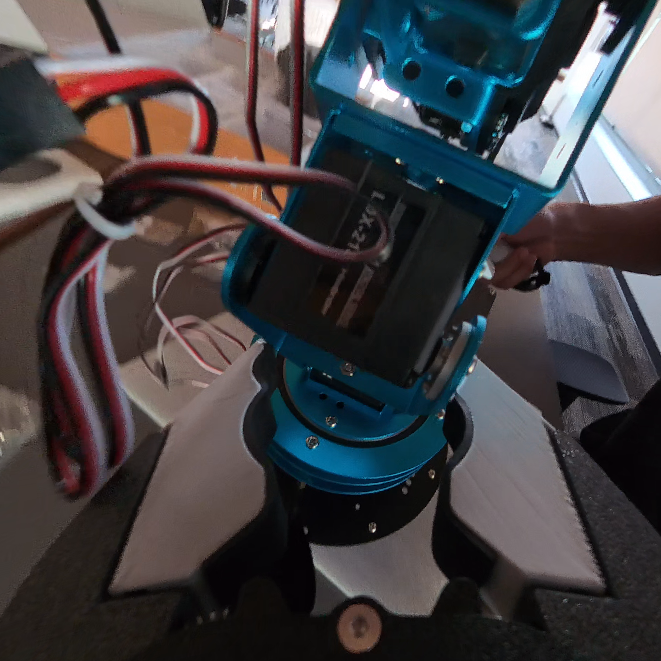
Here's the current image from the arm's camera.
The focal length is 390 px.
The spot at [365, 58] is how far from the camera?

~3.9 in

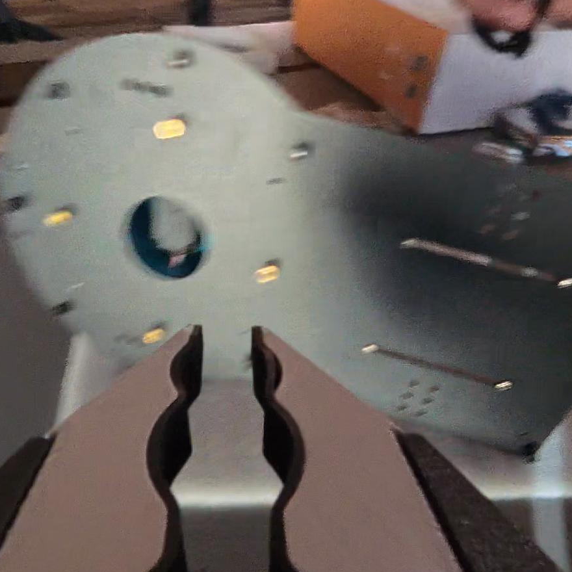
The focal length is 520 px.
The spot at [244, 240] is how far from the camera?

~9.4 in

